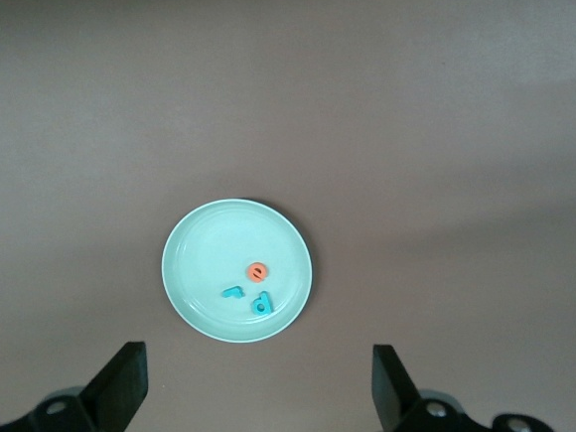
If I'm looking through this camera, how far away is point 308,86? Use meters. approximately 0.475 m
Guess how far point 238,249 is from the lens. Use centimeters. approximately 51.9 cm
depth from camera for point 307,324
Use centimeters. approximately 53.8 cm
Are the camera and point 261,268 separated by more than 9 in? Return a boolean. true
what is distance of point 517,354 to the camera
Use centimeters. approximately 52.7 cm
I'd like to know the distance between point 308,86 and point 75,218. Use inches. approximately 14.3 in
